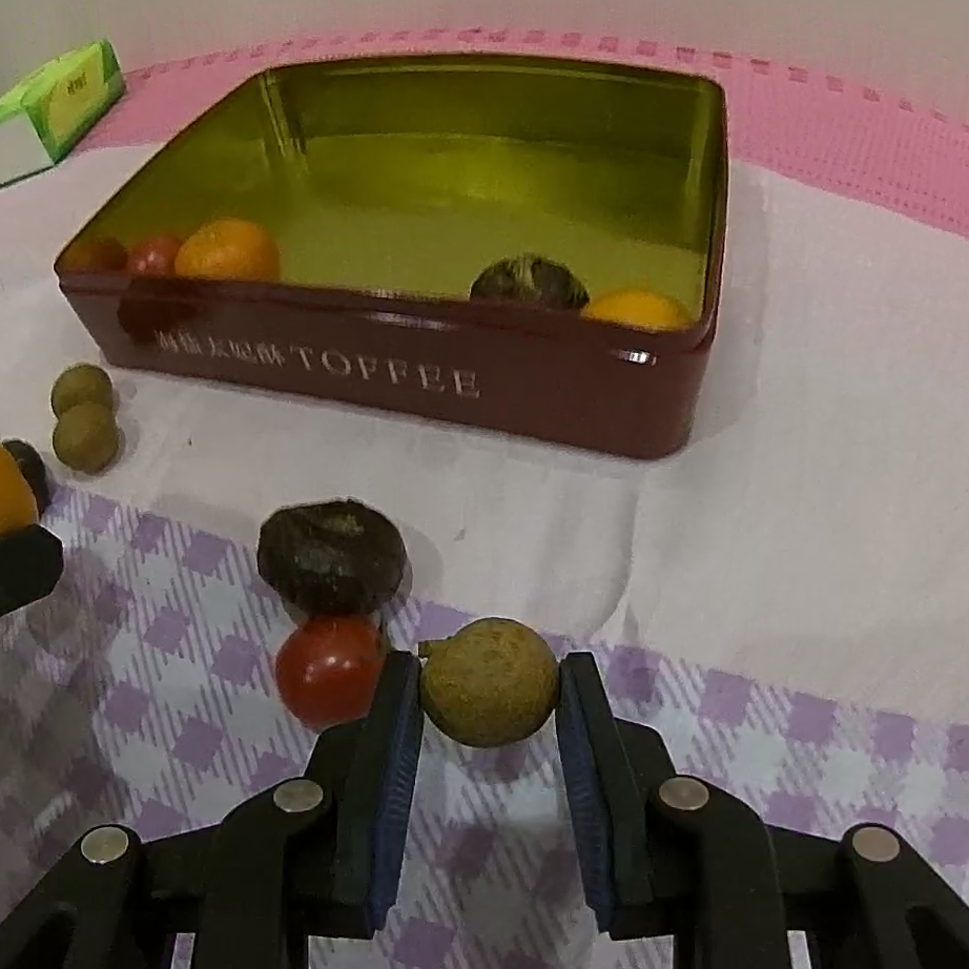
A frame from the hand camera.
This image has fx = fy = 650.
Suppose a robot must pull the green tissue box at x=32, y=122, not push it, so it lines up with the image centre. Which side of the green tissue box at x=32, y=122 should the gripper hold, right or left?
right
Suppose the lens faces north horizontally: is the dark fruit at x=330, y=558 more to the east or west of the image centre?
west
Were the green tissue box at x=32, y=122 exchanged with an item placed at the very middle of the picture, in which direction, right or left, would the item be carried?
left
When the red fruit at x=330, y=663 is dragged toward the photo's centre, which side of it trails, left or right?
left
